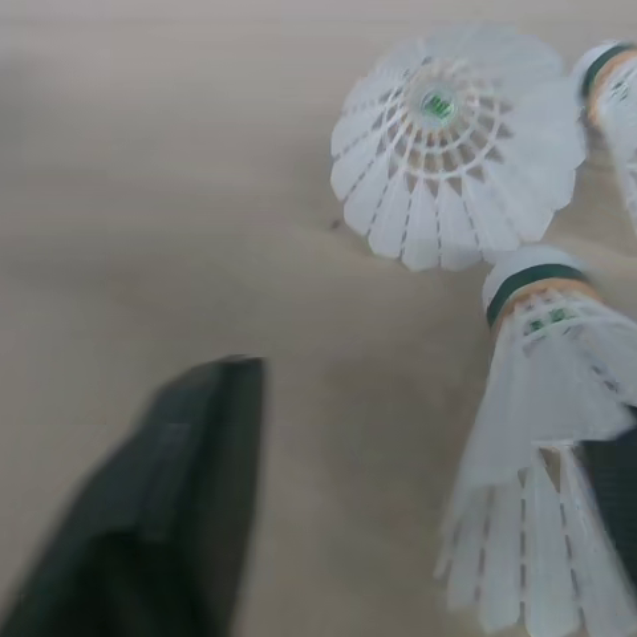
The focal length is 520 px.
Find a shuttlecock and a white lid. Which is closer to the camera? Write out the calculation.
Shuttlecock: pixel (459, 140), depth ≈ 15.1 cm
White lid: pixel (524, 258), depth ≈ 13.0 cm
Depths: 13.0 < 15.1
Closer to the camera: white lid
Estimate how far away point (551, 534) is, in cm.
9.7
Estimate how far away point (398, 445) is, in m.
0.112
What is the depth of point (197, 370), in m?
0.081
